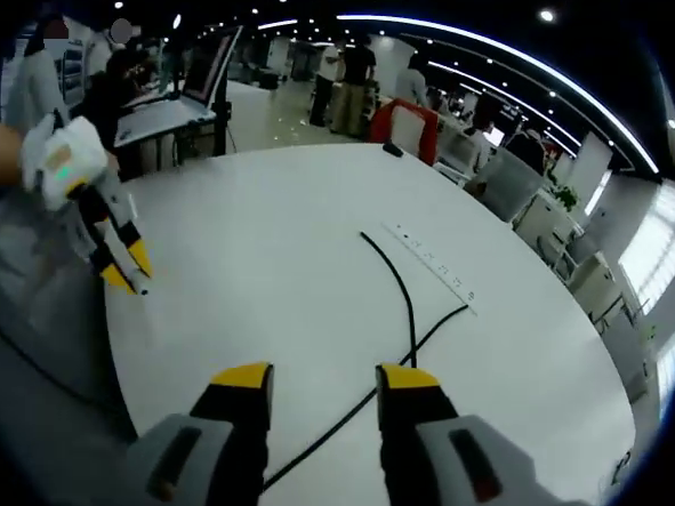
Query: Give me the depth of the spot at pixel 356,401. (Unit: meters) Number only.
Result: 0.259
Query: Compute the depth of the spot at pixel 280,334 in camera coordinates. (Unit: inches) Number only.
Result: 11.9
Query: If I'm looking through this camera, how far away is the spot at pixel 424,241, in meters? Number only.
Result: 0.543
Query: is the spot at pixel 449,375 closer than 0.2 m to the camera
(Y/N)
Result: N.
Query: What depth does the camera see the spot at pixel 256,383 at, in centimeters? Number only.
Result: 8.3
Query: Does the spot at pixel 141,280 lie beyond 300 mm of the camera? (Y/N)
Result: N.
